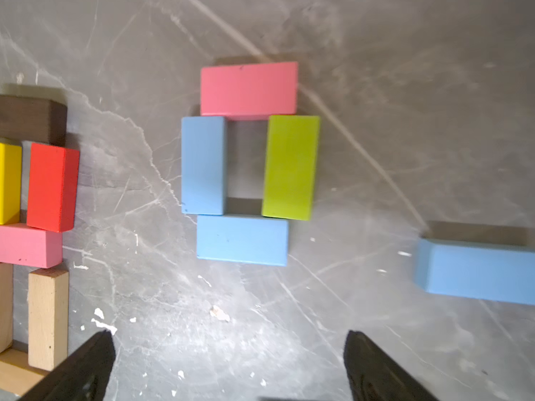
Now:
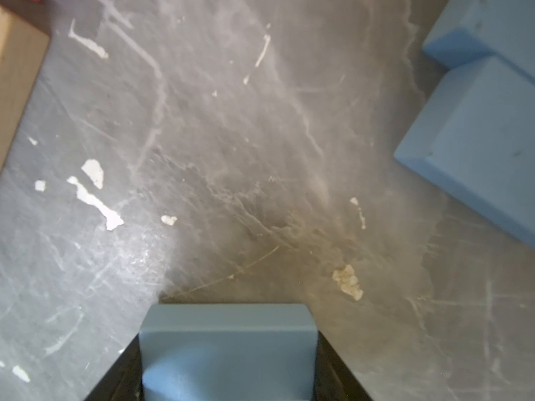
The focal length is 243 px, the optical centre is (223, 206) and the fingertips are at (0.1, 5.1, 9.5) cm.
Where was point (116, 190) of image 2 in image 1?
[109, 317]
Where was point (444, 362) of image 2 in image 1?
[291, 335]
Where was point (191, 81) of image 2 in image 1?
[118, 262]
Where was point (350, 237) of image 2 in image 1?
[207, 292]
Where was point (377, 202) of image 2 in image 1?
[209, 272]
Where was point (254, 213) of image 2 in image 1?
[163, 301]
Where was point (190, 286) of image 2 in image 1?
[154, 346]
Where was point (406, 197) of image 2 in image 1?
[220, 265]
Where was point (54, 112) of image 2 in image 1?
[78, 296]
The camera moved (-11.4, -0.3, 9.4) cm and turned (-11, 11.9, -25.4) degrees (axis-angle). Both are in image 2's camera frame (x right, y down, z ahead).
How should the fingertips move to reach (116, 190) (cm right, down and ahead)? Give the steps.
Match in image 1: (109, 317)
Lens distortion: small
Without the rotation = (109, 317) rotated by (11, -11.9, 25.4) degrees = (17, 203)
Shift in x = 17 − 116 = -99 px
Pixels from centre = 17 − 223 = -206 px
Depth = (focal length × move right − pixels from centre × move ahead) / shift = (243 × (-11.4) − (-206) × 9.4) / (-99) = (-2770.2 − (-1936.4)) / (-99) = -833.8 / (-99) = 8.4 cm
Right of the camera = (x − centre x) × depth / focal length = (116 − 223) × 8.4 / 243 = -3.7 cm
Down from the camera = (y − centre y) × depth / focal length = (190 − 206) × 8.4 / 243 = -0.6 cm
From the fingertips = (right, down, depth) − fingertips = (-3.7, -0.6, 8.4) − (0.1, 5.1, 9.5) = (-3.8, -5.7, -1.1) cm
Between the fingers? no
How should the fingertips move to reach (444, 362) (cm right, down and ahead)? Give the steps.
Match in image 1: (291, 335)
Lens distortion: small
Without the rotation = (291, 335) rotated by (11, -11.9, 25.4) degrees = (191, 284)
Shift in x = 191 − 444 = -253 px
Pixels from centre = 191 − 223 = -32 px
Depth = (focal length × move right − pixels from centre × move ahead) / shift = (243 × (-11.4) − (-32) × 9.4) / (-253) = (-2770.2 − (-300.8)) / (-253) = -2469.4 / (-253) = 9.8 cm
Right of the camera ≈ 8.9 cm
Down from the camera ≈ 5.9 cm
From the fingertips = (right, down, depth) − fingertips = (8.9, 5.9, 9.8) − (0.1, 5.1, 9.5) = (8.8, 0.8, 0.3) cm
Between the fingers? no
